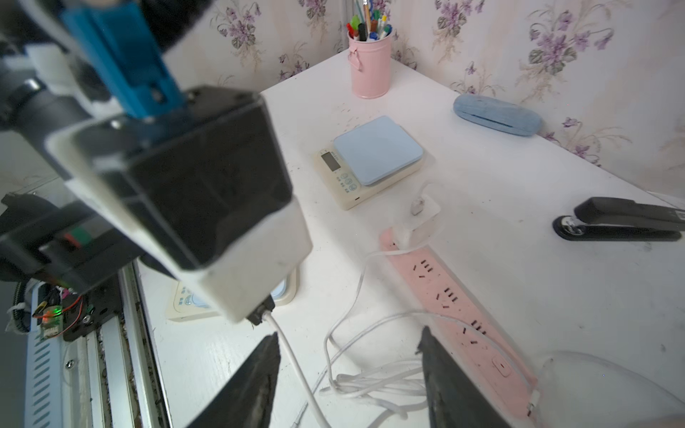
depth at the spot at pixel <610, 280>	31.2cm
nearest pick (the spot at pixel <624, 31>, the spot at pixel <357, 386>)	the spot at pixel <357, 386>
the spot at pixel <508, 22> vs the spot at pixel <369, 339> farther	the spot at pixel <508, 22>
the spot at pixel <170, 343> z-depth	32.0cm
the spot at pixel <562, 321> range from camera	29.3cm
